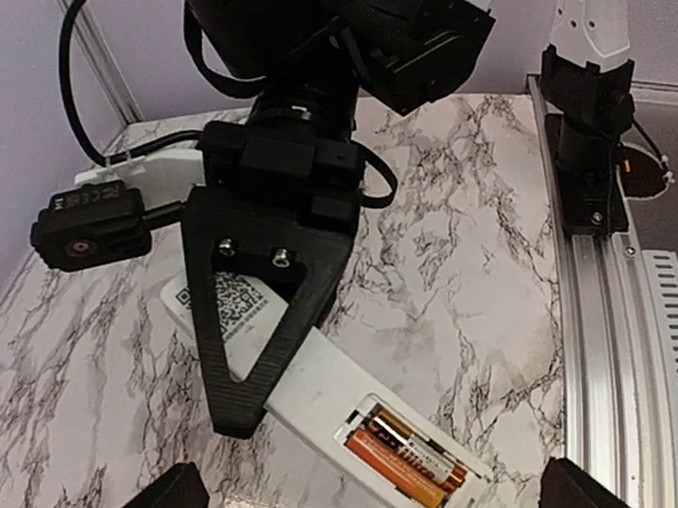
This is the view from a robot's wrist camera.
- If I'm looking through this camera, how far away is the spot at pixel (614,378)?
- About 0.301 m from the camera.
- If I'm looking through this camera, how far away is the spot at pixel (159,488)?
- About 0.080 m from the camera.
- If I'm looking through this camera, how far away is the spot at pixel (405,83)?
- About 0.222 m from the camera.
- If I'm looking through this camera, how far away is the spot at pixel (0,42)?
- About 0.516 m from the camera.
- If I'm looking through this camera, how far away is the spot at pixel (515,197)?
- About 0.447 m from the camera.
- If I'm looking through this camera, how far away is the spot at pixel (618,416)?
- About 0.281 m from the camera.
